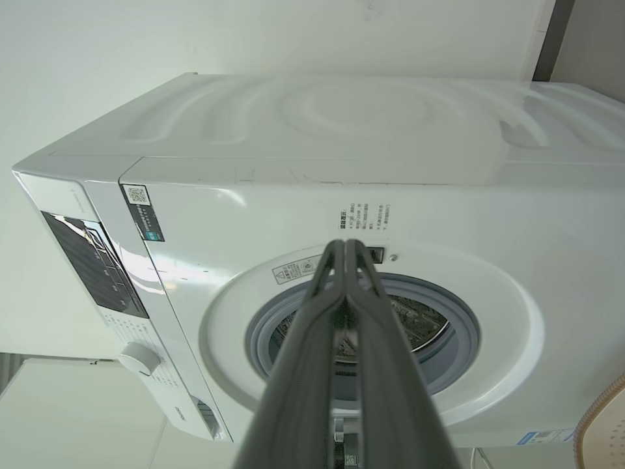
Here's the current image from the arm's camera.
Operator: How far from pixel (x=114, y=430) is pixel (x=96, y=20), in centimetres? Tell me briefly.
Robot: Measured in 3D, the distance from pixel (x=96, y=20) to pixel (x=114, y=430) is 128 cm.
Operator: Need depth of pixel (x=41, y=204) from the camera. I need it in centimetres. Tell me briefly.
Robot: Along the camera's viewing axis, pixel (x=41, y=204) is 35 cm out.
Operator: Find the depth of pixel (x=53, y=216). I need it in centimetres. Tell me briefly.
Robot: Relative to the camera, pixel (x=53, y=216) sits at a depth of 36 cm.
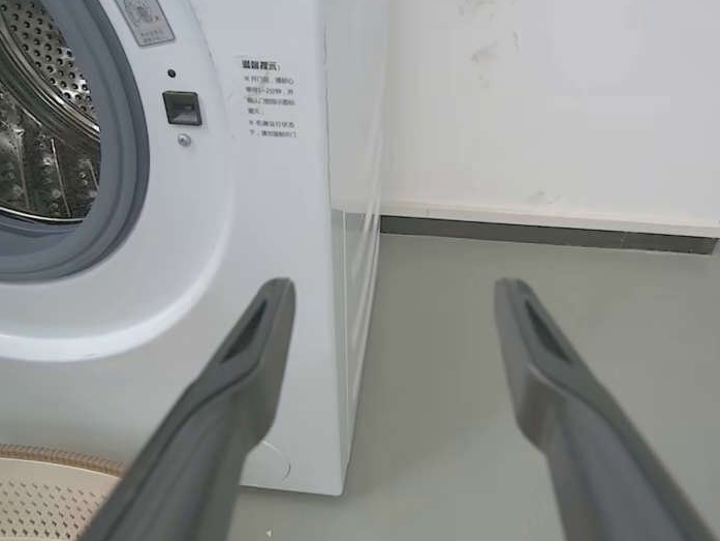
Operator: How far from pixel (x=405, y=252) is pixel (x=238, y=176), in centimetres? Tell me briefly.
Robot: Measured in 3D, the distance from pixel (x=238, y=176) to pixel (x=405, y=252) is 70 cm.
Operator: Need depth of pixel (x=483, y=424) from the camera. I need it in centimetres. Tell me briefly.
Robot: Along the camera's viewing axis, pixel (x=483, y=424) is 70 cm out.
Operator: Find the depth of pixel (x=151, y=286). I need it in centimetres. Tell me briefly.
Robot: Relative to the camera, pixel (x=151, y=286) sits at a depth of 45 cm.
